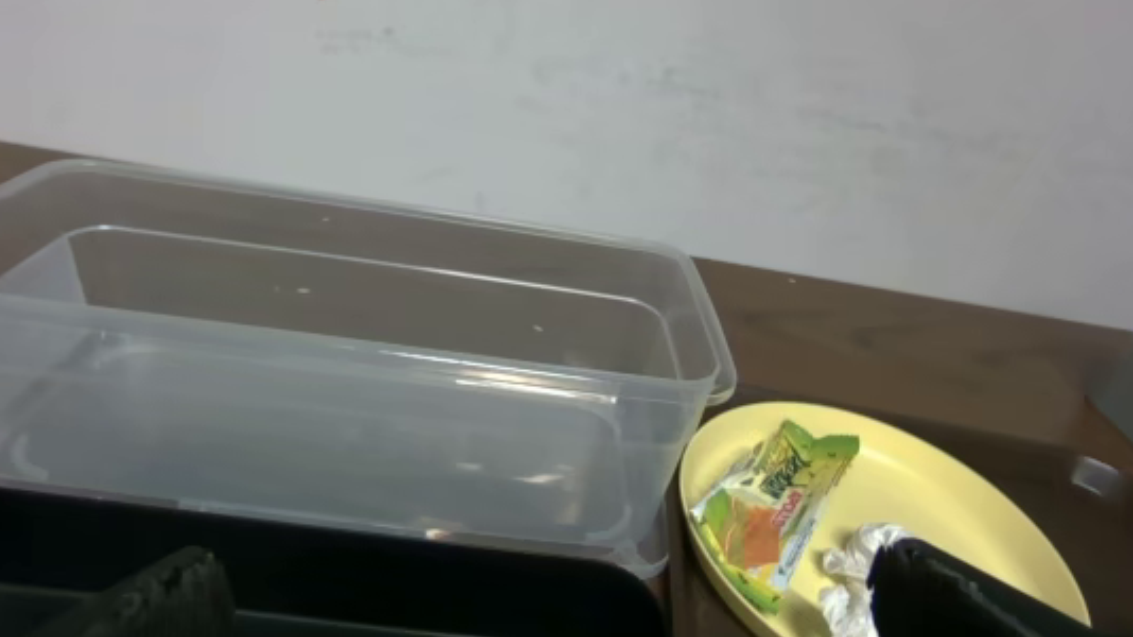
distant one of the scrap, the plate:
plate
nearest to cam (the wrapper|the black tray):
black tray
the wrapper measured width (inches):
2
